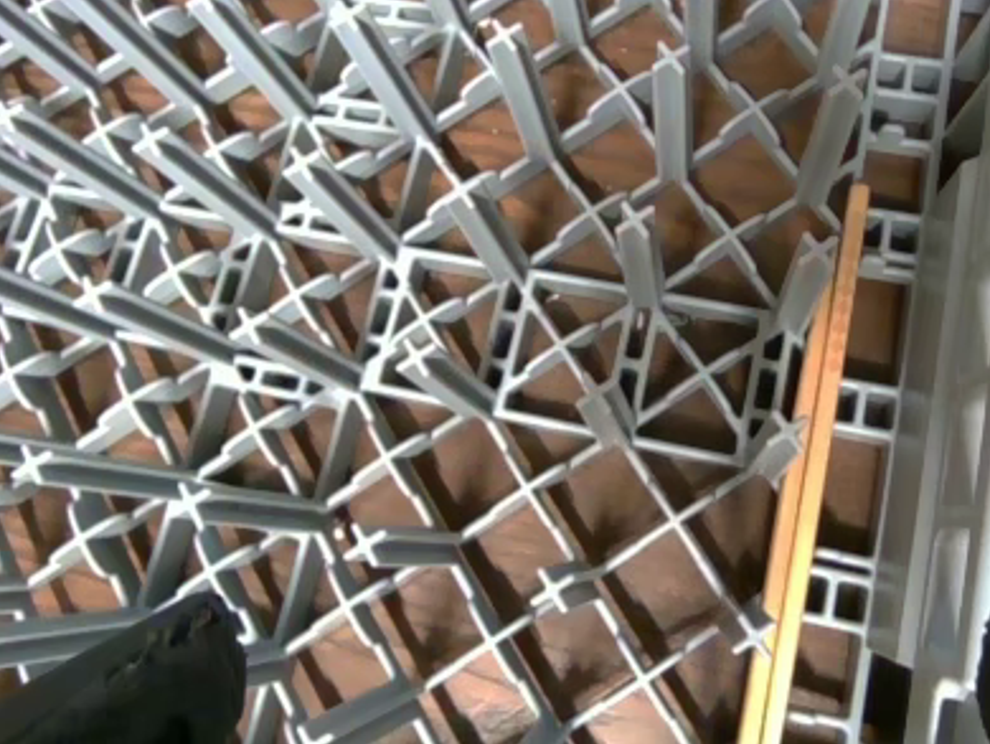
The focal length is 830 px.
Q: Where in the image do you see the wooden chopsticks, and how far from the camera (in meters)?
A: (x=813, y=481), 0.282 m
